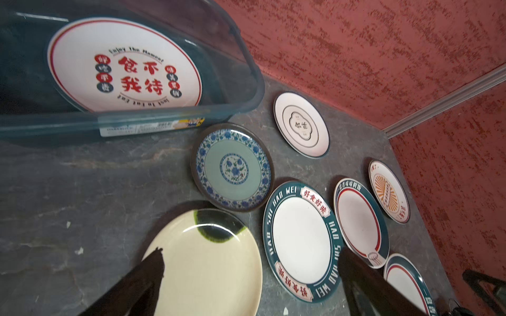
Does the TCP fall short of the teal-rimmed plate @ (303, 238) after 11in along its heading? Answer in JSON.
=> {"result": false}
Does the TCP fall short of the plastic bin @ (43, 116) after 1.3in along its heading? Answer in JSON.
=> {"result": true}
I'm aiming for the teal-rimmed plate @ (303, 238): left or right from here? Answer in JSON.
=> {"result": "right"}
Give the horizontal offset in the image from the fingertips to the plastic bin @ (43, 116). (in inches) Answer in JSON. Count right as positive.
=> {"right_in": -6.5}
